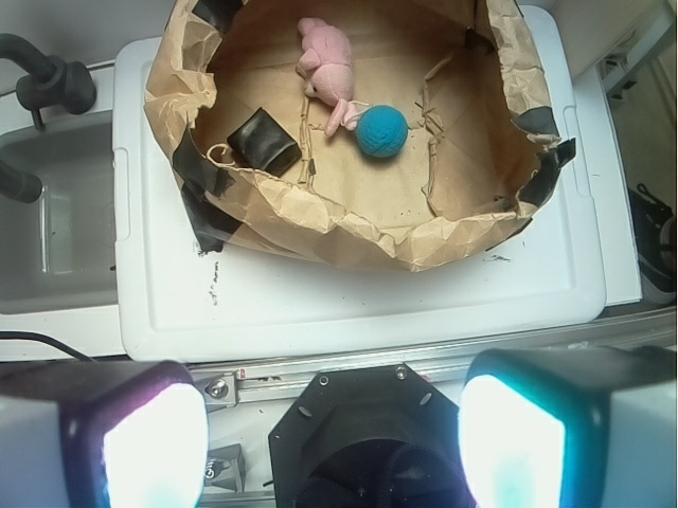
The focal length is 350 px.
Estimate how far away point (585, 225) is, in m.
0.296
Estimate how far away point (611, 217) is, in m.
0.297
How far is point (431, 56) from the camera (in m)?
0.299
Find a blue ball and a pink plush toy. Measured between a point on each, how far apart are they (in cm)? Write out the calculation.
Blue ball: pixel (382, 126), depth ≈ 27.1 cm
Pink plush toy: pixel (325, 62), depth ≈ 27.3 cm
Difference across the image ≈ 6.9 cm
Depth difference = 27.3 - 27.1 = 0.2 cm
Straight-line distance = sqrt(difference across the image^2 + depth difference^2) = sqrt(6.9^2 + 0.2^2) = 6.9 cm
